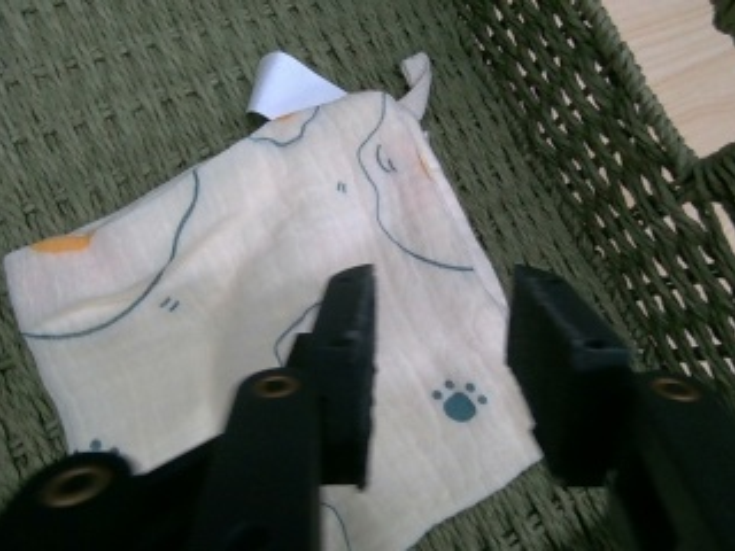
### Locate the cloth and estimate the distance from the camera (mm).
(x=258, y=299), 170 mm

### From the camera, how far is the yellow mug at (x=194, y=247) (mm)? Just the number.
No yellow mug in view

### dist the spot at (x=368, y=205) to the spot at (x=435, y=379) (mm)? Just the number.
67

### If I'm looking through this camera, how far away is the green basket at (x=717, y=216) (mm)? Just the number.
146

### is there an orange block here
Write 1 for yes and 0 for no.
0

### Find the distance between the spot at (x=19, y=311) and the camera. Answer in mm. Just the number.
156

